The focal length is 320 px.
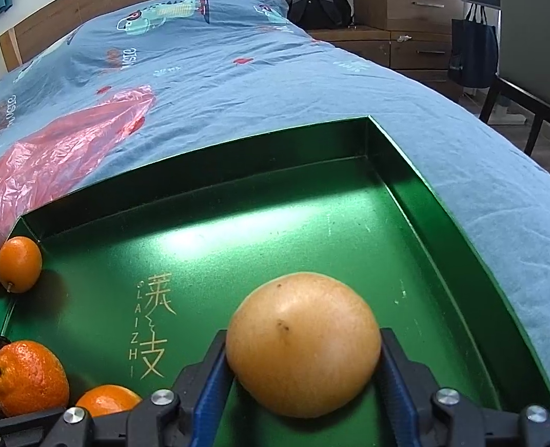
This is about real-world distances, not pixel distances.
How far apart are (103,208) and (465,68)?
1495 millimetres

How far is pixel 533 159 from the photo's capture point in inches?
40.85

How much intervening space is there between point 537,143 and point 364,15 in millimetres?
1103

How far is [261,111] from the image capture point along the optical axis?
31.8cm

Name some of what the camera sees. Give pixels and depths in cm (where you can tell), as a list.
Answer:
- green tray (190, 201): 21.6 cm
- small orange (18, 264)
- bumpy orange mandarin (28, 377)
- pale yellow-brown round fruit (306, 344): 8.3 cm

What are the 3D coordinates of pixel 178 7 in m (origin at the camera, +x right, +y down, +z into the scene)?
(-0.390, -0.844, 0.982)

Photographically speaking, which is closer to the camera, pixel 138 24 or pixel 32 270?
pixel 32 270

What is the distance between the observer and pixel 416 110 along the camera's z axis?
0.27m

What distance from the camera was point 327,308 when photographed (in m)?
0.09

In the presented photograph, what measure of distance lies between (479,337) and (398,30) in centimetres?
157.5

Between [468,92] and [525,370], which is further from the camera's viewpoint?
[468,92]

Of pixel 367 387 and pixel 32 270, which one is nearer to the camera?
pixel 367 387

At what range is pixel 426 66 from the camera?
4.431ft

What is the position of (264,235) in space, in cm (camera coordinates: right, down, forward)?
(-0.6, 0.7, 17.8)

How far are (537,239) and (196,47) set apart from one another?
3.213 feet

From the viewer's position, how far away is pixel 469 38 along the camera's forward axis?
1.03 metres

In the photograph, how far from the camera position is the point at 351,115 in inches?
11.10

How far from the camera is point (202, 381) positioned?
84mm
